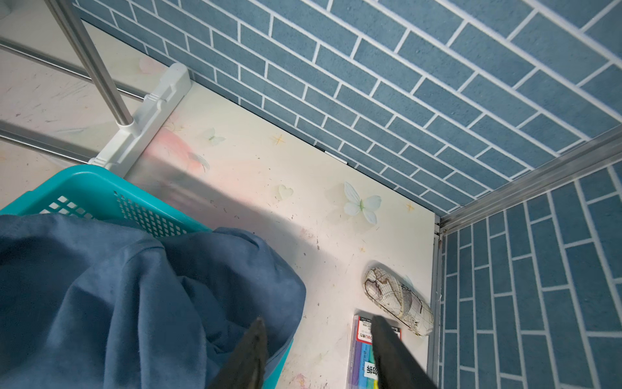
Taking 30 inches as the threshold, is the surface at [320, 253] beyond it from the camera? No
What's the depth of the surface at [72, 371] in this frame? A rough figure will do. Around 6 inches
The surface at [423, 229] and the surface at [315, 90]: distance? A rough figure will do. Around 17 inches
How much distance lies between the surface at [68, 224] and the surface at [72, 371], point to point? A rough figure will do. Around 6 inches
Is the surface at [423, 229] or the surface at [315, 90] the nearer one? The surface at [315, 90]
Estimate how far from the lens the surface at [354, 367] is. A rough figure will do. Around 15 inches
Is the surface at [390, 192] farther from the camera than the surface at [68, 224], or is it the other way around? The surface at [390, 192]
